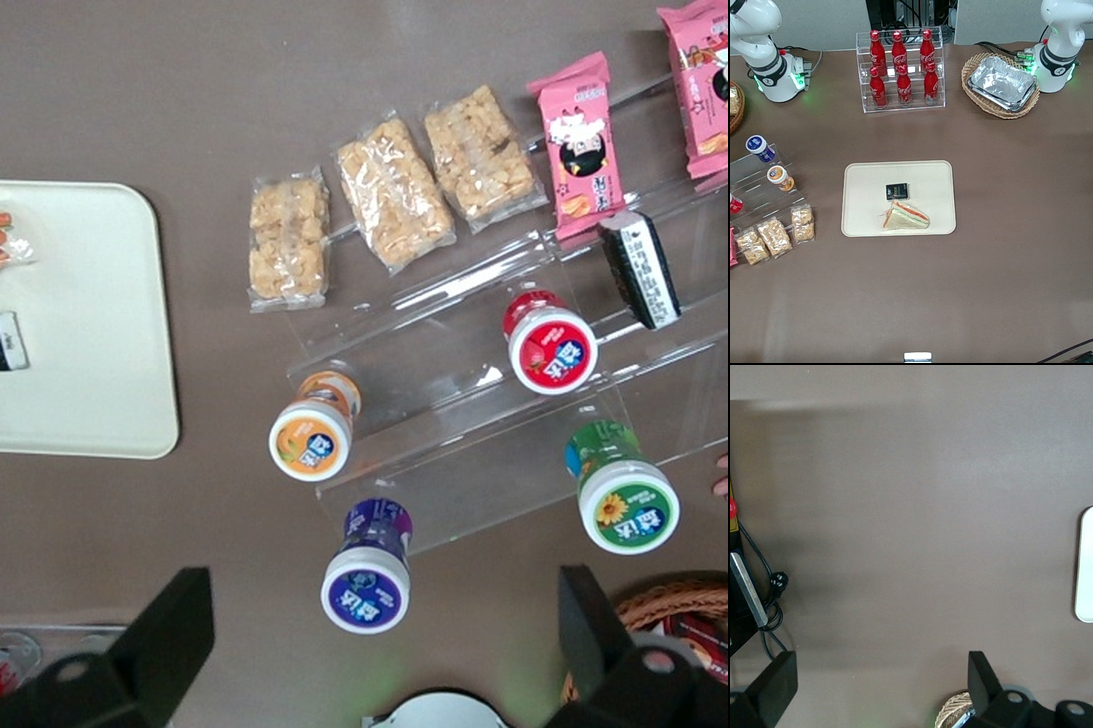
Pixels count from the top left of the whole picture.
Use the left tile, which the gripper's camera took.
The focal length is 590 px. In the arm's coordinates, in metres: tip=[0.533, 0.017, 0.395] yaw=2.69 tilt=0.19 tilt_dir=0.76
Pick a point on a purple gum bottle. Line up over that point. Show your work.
Purple gum bottle: pixel (368, 571)
Going straight down, the gripper lands at: (447, 296)
Error right in the picture: about -0.040 m
Error up in the picture: about -0.126 m
Picture right, in the arm's axes = (cos(yaw), sin(yaw)) = (cos(2.69), sin(2.69)) = (-0.900, 0.436)
Picture up, in the arm's axes = (-sin(yaw), cos(yaw)) = (-0.436, -0.900)
Move = error right * picture right + error up * picture up = -0.040 * (-0.900, 0.436) + (-0.126) * (-0.436, -0.900) = (0.091, 0.096) m
Goal = tip + move = (0.533, 0.017) + (0.091, 0.096) = (0.624, 0.113) m
Length of the move = sqrt(0.091^2 + 0.096^2) = 0.132 m
Lined up already (within 0.02 m)? 0.132 >= 0.02, so no
